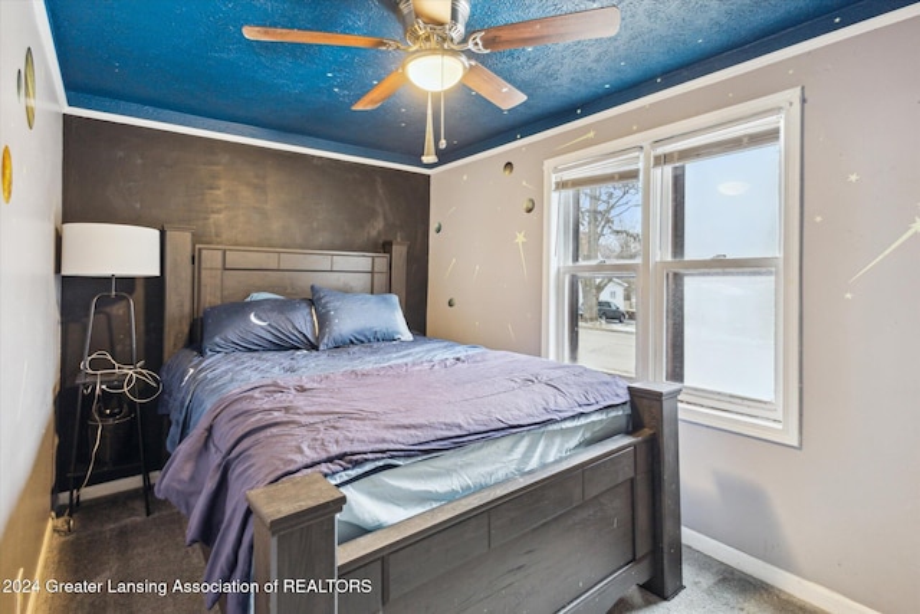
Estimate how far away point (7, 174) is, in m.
1.24
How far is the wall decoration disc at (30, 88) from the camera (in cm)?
158.7
